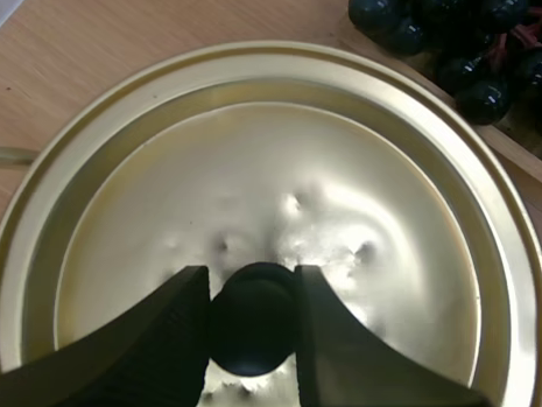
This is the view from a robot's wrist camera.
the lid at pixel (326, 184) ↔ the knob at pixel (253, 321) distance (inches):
1.8
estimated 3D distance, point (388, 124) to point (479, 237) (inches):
1.7
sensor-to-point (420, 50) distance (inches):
7.1
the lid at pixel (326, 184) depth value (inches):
5.5
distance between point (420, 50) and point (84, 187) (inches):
5.4
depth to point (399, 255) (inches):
5.4
